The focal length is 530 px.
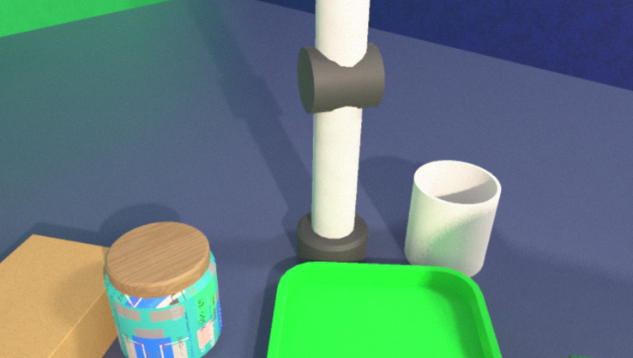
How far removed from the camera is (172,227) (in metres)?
0.445

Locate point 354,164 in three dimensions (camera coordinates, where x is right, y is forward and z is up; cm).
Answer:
(3.6, 49.7, 1.4)

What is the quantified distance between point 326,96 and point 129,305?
0.725ft

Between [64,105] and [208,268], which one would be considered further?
[64,105]

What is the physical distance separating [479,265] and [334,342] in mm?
180

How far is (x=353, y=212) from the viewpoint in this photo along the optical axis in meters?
0.531

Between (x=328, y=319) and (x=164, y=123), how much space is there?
0.466m

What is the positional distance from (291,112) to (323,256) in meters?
0.388

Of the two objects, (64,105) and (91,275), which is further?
(64,105)

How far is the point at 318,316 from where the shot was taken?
48.7 cm

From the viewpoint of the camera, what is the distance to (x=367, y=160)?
73.7 centimetres

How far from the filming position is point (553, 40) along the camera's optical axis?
261.4cm

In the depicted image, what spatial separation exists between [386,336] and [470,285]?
96 mm

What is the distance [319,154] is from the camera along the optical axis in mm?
490

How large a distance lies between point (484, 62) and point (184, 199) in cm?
72.2

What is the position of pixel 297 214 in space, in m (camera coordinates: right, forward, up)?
(-0.022, 0.626, -0.041)

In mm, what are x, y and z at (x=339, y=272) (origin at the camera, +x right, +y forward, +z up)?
(22, 519, -91)

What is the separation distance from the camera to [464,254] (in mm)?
517

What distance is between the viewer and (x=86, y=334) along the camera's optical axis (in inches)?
16.56

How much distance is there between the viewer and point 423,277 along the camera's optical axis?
0.517m
